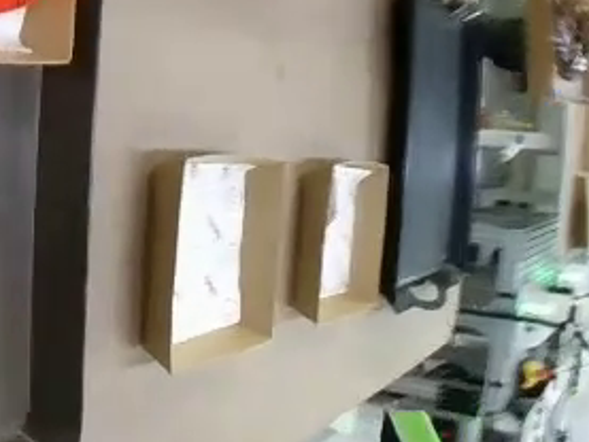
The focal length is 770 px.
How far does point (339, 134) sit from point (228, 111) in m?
0.202

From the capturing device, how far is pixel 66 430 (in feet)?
1.394

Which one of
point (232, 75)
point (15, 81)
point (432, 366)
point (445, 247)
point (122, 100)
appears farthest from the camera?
point (432, 366)

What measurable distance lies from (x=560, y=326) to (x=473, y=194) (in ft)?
5.575

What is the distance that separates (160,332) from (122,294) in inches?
1.49

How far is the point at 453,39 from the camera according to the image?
97.6cm

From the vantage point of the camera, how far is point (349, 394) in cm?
85.9

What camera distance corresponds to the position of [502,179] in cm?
315.8

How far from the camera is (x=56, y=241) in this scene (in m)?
0.413

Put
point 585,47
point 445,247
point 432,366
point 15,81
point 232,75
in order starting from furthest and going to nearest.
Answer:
1. point 432,366
2. point 445,247
3. point 585,47
4. point 232,75
5. point 15,81

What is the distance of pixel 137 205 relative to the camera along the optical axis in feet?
1.629

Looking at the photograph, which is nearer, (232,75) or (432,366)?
(232,75)

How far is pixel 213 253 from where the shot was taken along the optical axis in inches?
22.84

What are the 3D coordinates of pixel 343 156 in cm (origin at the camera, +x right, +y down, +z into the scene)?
(5.0, -6.5, 77.3)

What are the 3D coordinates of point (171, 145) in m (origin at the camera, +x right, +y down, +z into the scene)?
(-0.084, -0.052, 0.525)

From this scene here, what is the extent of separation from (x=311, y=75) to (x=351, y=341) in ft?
1.008

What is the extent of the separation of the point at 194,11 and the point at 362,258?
14.15 inches

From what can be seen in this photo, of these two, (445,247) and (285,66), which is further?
(445,247)

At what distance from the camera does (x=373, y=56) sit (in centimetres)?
81.5

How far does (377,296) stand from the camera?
816 millimetres

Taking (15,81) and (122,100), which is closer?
(15,81)

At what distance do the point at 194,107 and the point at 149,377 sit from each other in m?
0.195

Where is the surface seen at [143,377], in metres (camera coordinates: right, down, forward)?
(-0.103, 0.109, 0.521)
